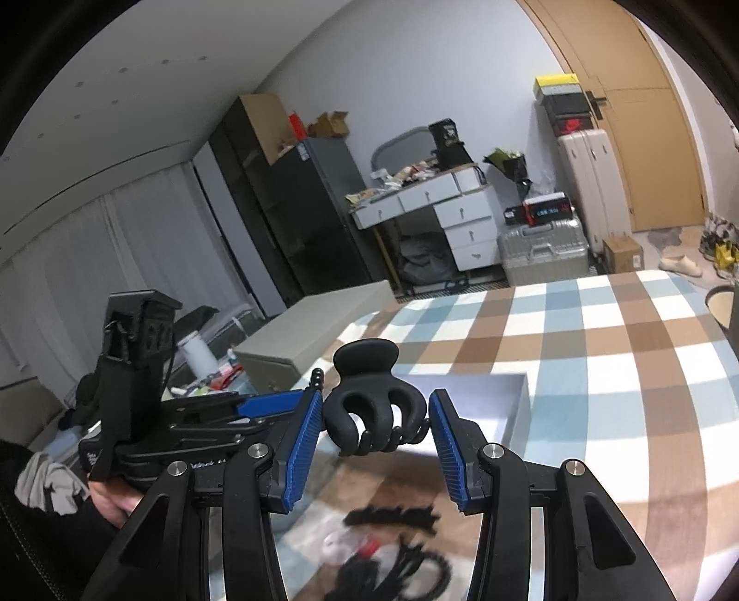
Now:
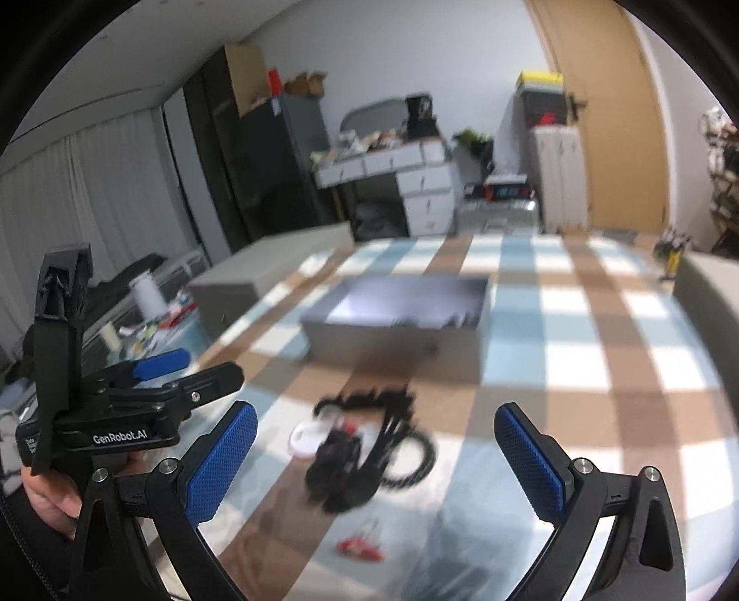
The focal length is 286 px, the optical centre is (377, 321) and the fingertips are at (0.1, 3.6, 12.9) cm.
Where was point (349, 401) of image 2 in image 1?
[377, 513]
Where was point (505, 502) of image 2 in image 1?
out of view
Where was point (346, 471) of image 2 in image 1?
[366, 584]
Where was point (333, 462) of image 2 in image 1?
[356, 576]
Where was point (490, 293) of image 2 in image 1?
[528, 385]
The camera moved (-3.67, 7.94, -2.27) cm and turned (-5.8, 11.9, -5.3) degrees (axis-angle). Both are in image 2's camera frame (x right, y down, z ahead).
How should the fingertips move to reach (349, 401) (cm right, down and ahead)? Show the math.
Match in image 1: (377, 513)
Lens distortion: too large to triangulate
Depth ~ 24.8 cm
Right of the camera ~ -2.5 cm
Down from the camera ~ 7.1 cm
From the fingertips = (right, down, depth) - fingertips = (-2.5, 7.1, 24.8) - (0.1, 3.6, 12.9) = (-2.6, 3.5, 11.9) cm
Would closing now pinch that exact spot? no
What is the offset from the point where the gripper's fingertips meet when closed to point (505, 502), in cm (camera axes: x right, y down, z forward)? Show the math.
Match in image 1: out of view, so can't triangulate
Depth ~ 14.2 cm
Right of the camera ~ 8.2 cm
Down from the camera ~ 11.6 cm
From the fingertips = (right, down, depth) - fingertips = (8.2, 11.6, 14.2) - (0.1, 3.6, 12.9) = (8.1, 8.0, 1.3) cm
Would closing now pinch that exact spot? no
